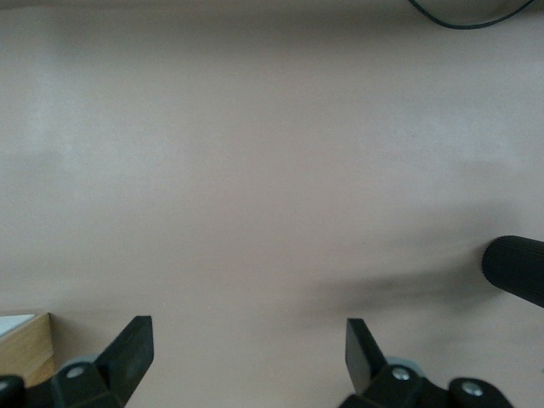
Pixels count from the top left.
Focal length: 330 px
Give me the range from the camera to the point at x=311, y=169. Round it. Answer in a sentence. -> In camera coordinates, the point at x=311, y=169 has a depth of 22 inches.
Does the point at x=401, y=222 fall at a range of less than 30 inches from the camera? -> yes
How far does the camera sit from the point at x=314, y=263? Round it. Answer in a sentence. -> The image puts the point at x=314, y=263 at a depth of 22 inches.
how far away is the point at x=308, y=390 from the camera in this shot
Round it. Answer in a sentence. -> In camera coordinates, the point at x=308, y=390 has a depth of 22 inches.
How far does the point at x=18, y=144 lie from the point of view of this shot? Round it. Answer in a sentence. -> The point at x=18, y=144 sits 21 inches from the camera.
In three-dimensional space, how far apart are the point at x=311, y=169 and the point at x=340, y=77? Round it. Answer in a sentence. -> From the point at x=311, y=169 to the point at x=340, y=77 it is 6 inches.
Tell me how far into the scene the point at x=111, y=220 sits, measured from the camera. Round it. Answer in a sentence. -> Relative to the camera, the point at x=111, y=220 sits at a depth of 21 inches.
